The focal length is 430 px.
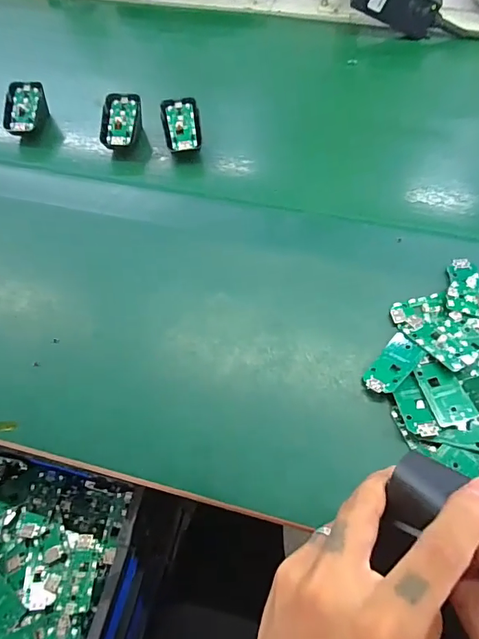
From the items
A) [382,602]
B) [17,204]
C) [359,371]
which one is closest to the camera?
[382,602]

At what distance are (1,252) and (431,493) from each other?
17.33 inches

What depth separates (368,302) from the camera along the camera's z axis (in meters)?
0.404

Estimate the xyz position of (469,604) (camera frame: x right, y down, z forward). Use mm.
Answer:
(106, 132, 198)

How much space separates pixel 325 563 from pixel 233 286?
276mm

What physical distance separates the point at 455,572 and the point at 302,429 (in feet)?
0.613

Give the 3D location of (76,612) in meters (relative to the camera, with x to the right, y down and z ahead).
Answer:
(-0.145, 0.261, 0.374)

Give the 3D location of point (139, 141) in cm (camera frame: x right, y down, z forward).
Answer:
(-12.5, -22.3, 53.5)

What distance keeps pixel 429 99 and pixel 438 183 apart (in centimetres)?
13.5

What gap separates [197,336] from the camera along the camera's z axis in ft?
1.328

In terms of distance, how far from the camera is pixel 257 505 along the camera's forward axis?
0.336 meters

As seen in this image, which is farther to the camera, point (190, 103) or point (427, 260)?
point (190, 103)

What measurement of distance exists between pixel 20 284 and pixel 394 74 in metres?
0.625

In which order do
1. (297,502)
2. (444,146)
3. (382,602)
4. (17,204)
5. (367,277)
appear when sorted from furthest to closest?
(444,146)
(17,204)
(367,277)
(297,502)
(382,602)

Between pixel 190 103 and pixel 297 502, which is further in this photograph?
pixel 190 103

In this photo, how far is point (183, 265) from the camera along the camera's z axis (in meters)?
0.438

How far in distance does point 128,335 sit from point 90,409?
0.250 feet

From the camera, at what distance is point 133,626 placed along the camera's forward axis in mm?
437

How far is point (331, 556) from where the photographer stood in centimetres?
19.4

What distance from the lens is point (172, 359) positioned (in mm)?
398

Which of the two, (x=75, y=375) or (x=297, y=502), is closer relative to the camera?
(x=297, y=502)

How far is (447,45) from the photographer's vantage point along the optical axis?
2.128 feet

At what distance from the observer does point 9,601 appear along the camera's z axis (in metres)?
0.382
